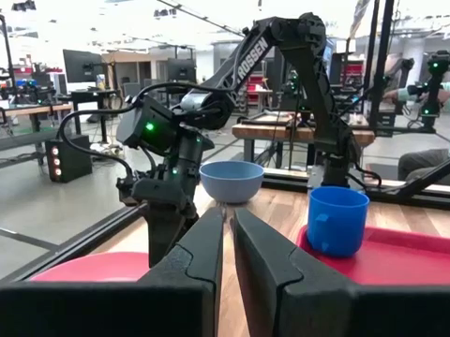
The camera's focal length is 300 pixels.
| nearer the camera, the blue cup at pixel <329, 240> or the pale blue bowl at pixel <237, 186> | the blue cup |
